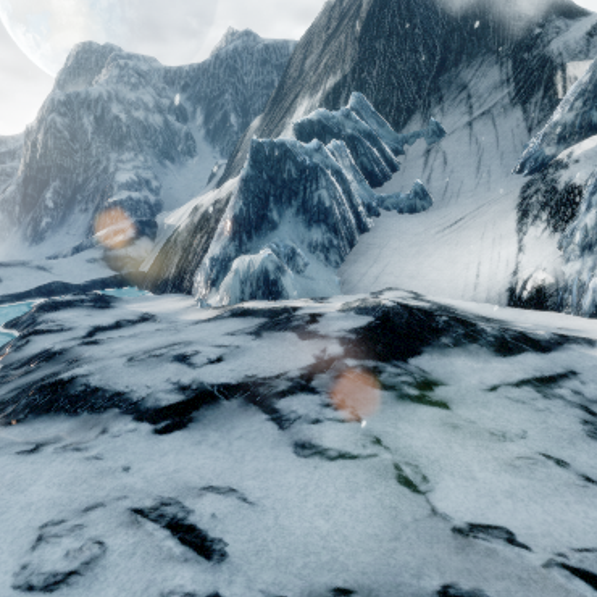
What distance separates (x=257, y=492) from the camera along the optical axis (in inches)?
238

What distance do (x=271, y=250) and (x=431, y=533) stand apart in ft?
57.0

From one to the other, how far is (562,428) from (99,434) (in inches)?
264

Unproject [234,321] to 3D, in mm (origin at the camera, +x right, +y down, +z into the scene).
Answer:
(-1896, 676, 14618)

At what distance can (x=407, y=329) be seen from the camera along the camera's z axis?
456 inches

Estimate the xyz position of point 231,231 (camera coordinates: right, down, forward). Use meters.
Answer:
(-3.25, -3.11, 23.91)

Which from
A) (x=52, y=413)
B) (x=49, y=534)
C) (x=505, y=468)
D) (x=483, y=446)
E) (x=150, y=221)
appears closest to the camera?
(x=49, y=534)

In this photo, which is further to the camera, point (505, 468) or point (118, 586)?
point (505, 468)

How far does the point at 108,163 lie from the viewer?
199 ft

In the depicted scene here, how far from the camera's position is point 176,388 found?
8951 millimetres

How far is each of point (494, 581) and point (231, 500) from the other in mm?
2709

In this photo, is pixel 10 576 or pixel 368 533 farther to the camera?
pixel 368 533

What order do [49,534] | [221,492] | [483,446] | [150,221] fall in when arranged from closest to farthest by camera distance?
[49,534], [221,492], [483,446], [150,221]

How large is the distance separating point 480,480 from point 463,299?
13.0 metres

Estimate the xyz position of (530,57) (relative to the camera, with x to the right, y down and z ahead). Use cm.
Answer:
(1399, -1499, 3489)

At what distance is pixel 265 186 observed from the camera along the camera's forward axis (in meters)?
25.0

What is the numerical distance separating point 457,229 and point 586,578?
1966cm

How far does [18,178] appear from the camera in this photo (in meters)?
62.7

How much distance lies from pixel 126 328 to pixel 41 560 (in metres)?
13.7

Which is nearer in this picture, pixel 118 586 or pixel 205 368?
pixel 118 586

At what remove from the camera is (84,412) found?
863 centimetres

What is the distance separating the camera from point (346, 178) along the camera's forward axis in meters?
25.8

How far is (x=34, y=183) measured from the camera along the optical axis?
60725mm
